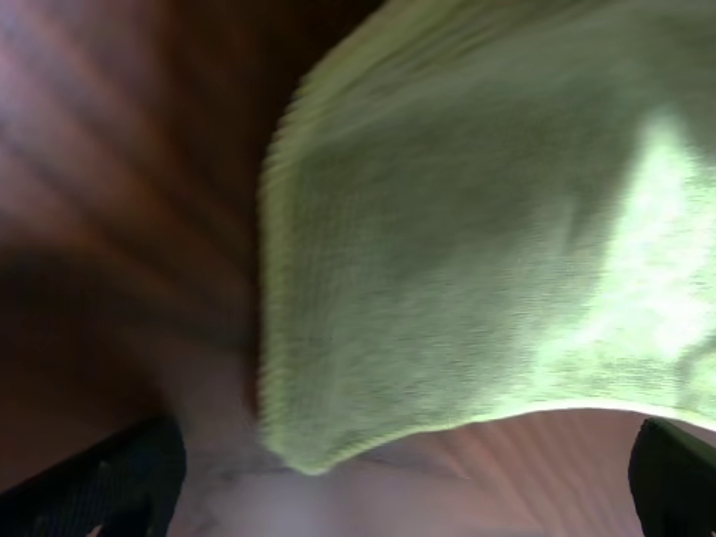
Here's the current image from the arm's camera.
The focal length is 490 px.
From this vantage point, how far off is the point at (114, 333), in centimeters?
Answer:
I'd say 9.0 cm.
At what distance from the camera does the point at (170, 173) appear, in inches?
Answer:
Depth: 3.2 in.
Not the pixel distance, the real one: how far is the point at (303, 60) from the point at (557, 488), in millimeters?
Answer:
That's roughly 227 mm.
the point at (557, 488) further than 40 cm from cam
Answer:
No
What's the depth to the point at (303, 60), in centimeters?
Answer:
About 8.2 cm.
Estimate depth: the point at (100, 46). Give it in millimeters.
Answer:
The camera is 70 mm from the point at (100, 46).
